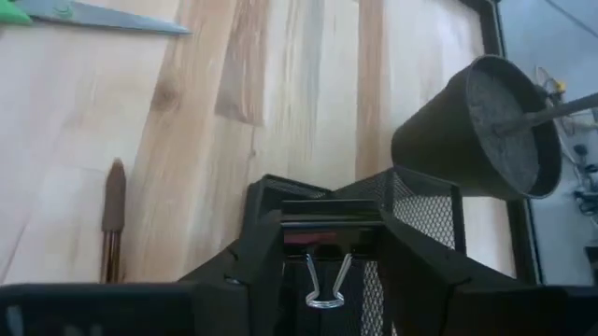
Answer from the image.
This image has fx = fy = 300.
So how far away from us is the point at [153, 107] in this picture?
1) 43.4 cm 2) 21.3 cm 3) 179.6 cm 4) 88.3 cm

2

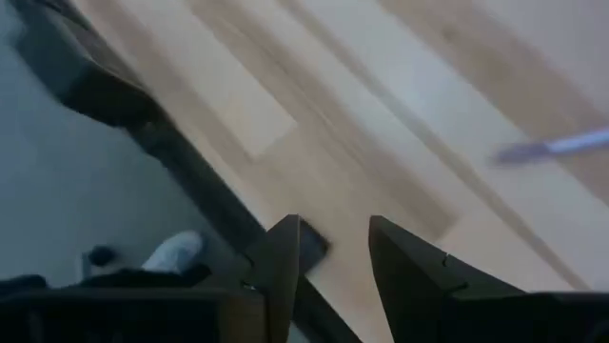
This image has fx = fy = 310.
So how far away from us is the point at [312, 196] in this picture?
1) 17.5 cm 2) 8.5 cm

1

